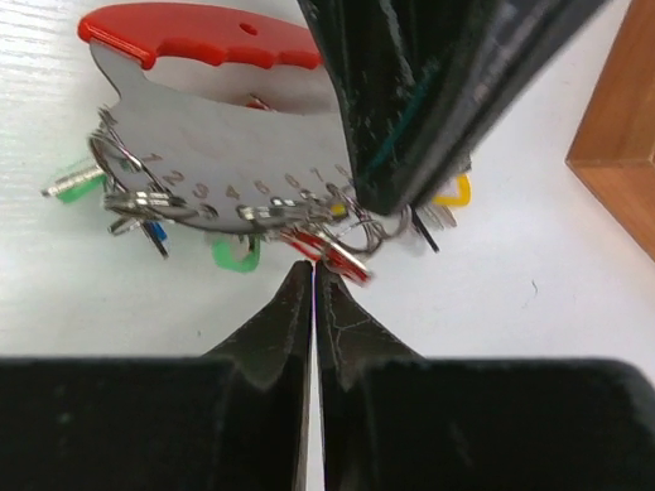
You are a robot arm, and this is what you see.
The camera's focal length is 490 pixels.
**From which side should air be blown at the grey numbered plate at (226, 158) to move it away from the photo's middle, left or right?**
right

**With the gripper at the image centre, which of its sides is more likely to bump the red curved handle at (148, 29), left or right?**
left

